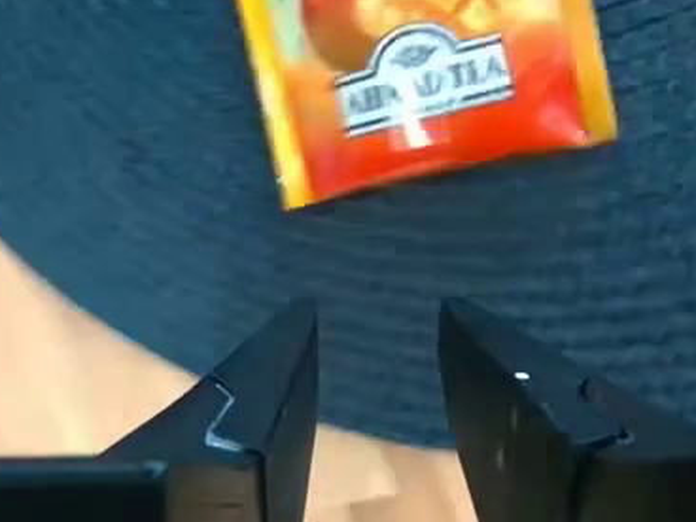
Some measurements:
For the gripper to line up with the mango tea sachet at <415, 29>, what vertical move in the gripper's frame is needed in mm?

Go 50mm up.

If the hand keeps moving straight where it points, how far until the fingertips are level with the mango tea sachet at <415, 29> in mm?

Approximately 28mm.

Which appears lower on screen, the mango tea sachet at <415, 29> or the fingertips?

The fingertips are lower in the image.

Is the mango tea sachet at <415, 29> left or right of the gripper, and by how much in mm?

For the mango tea sachet at <415, 29>: 5mm right.

